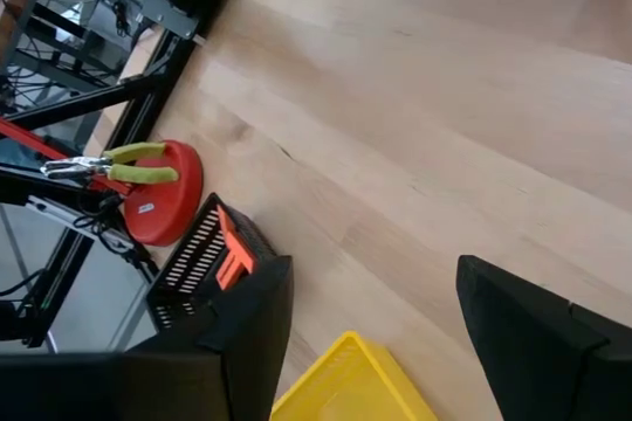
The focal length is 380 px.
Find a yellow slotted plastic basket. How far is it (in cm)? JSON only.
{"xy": [355, 386], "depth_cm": 31.9}
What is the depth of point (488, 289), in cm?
8.7
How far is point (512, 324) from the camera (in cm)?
7.8
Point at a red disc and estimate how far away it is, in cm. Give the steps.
Pixel: (160, 206)
Edge pixels: (149, 243), (179, 143)
Size in pixels = sqrt((179 - 149)**2 + (243 - 143)**2) = 104 px
True size ~ 13.9 cm
Distance from the camera = focal length * true size / size in pixels = 380 * 13.9 / 104 = 50.8 cm
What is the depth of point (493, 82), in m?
0.314
